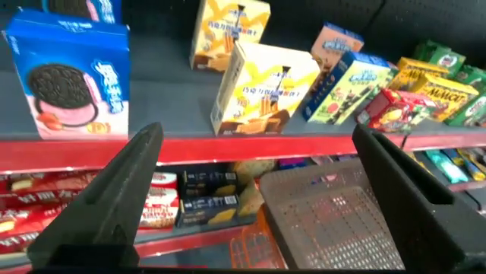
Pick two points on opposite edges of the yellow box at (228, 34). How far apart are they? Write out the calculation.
True size ~ 12.1 cm
Edge pixels: (194, 31), (259, 38)
Size in the image = sqrt((259 - 194)**2 + (38 - 31)**2) = 65 px
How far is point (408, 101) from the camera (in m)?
0.489
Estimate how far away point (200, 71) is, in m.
0.478
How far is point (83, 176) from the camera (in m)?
0.569
